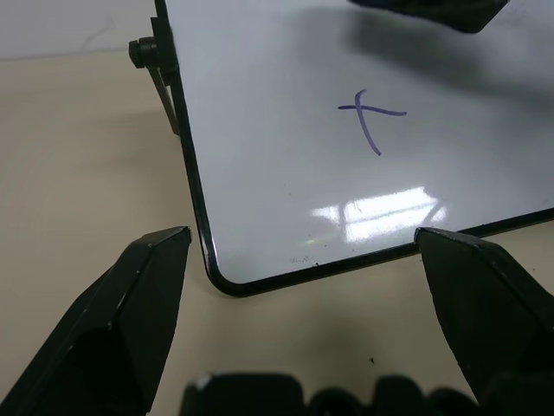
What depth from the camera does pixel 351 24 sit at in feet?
0.623

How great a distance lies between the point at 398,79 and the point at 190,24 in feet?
0.372

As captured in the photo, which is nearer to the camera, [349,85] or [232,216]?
[232,216]

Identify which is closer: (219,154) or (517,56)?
(219,154)

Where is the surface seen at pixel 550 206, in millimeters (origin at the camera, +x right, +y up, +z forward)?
(136, 1, 167)

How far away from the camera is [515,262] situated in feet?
0.236

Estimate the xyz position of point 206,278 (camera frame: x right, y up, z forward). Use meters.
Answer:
(-0.031, -0.031, 0.152)

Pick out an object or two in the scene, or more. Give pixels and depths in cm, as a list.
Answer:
- cross [359,107]: 17.4 cm

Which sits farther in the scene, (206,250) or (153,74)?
(153,74)

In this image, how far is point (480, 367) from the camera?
2.86 inches

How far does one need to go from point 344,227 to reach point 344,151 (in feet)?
0.126

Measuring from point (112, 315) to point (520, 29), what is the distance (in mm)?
255

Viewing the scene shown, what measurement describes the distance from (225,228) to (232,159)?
3.3 cm

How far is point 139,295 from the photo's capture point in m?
0.067

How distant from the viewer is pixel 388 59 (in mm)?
185

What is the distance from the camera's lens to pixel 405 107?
6.96 inches

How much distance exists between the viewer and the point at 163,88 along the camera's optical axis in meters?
0.185

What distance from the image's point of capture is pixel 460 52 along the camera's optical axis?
19.2cm
